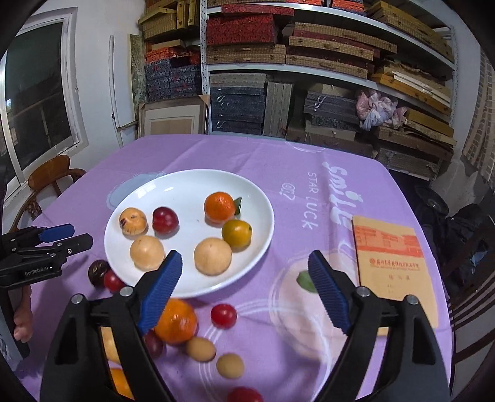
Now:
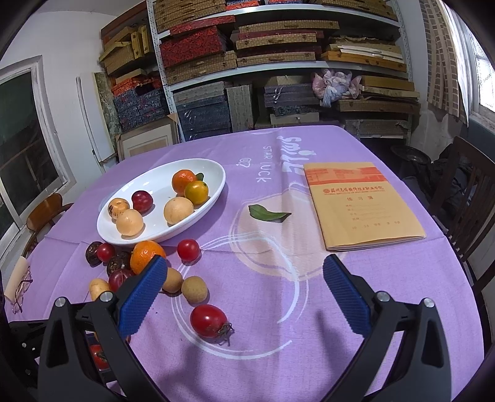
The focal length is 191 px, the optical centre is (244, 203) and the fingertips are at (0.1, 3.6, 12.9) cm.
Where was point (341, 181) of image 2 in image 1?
[386, 251]
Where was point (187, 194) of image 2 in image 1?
[226, 234]
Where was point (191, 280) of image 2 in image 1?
[230, 360]
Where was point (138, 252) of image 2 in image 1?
[167, 317]
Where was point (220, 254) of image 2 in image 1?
[258, 325]
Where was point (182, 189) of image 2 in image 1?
[216, 217]
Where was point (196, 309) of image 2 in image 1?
[236, 392]
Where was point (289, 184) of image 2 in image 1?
[338, 244]
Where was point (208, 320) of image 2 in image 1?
out of view
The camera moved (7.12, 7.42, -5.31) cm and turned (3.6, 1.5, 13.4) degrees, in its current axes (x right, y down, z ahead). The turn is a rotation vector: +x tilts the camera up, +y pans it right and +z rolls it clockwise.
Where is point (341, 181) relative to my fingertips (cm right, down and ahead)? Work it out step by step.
Match in image 1: (386, 251)
Lens distortion: too large to triangulate
Depth ≈ 29.1 cm
Right of the camera ≈ 16.2 cm
Down from the camera ≈ -3.7 cm
Offset = (right, down, depth) - fingertips = (16.2, -3.7, 29.1) - (0.1, 3.6, 12.9) = (16.1, -7.3, 16.2) cm
Would the fingertips close on that exact spot? no
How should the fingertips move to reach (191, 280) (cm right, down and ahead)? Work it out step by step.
Match in image 1: (230, 360)
Lens distortion: too large to triangulate
Depth ≈ 17.1 cm
Right of the camera ≈ -5.2 cm
Down from the camera ≈ 7.6 cm
Offset = (right, down, depth) - fingertips = (-5.2, 7.6, 17.1) - (0.1, 3.6, 12.9) = (-5.3, 4.0, 4.2) cm
Would the fingertips close on that exact spot? no
